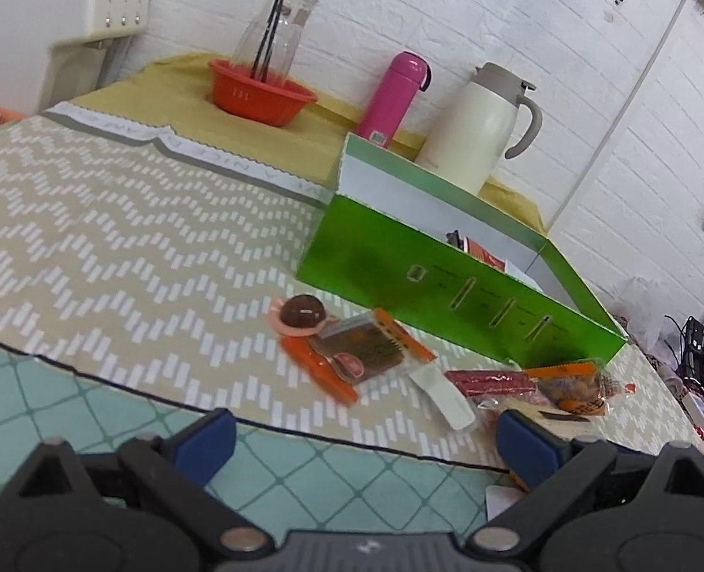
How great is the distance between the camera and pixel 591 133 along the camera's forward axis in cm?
79.8

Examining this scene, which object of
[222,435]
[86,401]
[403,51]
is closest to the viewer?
[222,435]

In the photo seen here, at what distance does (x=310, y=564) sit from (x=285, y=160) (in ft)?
1.595

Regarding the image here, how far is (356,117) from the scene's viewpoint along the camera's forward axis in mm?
749

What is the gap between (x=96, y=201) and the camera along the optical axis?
0.259m

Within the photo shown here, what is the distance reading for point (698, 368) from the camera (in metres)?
0.955

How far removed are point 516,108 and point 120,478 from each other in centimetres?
76.2

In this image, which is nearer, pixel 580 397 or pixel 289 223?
pixel 580 397

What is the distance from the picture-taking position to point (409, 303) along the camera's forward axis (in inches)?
11.94

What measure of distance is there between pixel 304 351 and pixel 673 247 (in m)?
1.200

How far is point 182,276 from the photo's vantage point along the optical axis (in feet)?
0.800

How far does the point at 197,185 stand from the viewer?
34.6 cm

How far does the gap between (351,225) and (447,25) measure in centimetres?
61.9

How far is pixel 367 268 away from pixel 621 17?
867 millimetres

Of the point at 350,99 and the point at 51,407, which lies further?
the point at 350,99

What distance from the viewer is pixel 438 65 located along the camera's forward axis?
2.349ft

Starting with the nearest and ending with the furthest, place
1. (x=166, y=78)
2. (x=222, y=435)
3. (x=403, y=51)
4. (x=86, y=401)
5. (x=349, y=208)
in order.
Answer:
(x=222, y=435)
(x=86, y=401)
(x=349, y=208)
(x=166, y=78)
(x=403, y=51)

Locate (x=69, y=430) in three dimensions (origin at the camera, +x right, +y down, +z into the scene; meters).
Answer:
(-0.112, 0.054, 0.135)

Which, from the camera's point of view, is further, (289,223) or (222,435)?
(289,223)

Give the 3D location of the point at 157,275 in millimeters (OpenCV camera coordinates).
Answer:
(-113, -7, 234)

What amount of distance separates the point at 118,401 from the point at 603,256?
110.8 centimetres

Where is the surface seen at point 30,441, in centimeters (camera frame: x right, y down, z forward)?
(-12.3, 5.6, 12.2)

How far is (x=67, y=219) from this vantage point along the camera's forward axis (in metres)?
0.232
